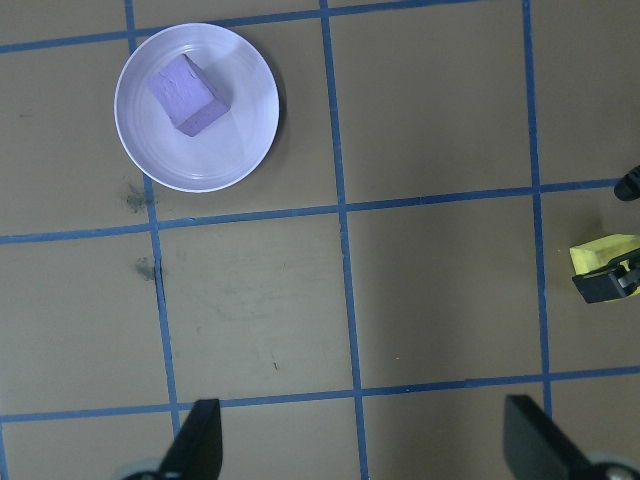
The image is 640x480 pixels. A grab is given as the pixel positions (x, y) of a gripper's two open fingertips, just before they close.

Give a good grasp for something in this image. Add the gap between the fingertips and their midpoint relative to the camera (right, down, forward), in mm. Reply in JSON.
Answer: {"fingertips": [[162, 115], [216, 76]], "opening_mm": 79, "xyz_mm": [-160, -165, 542]}

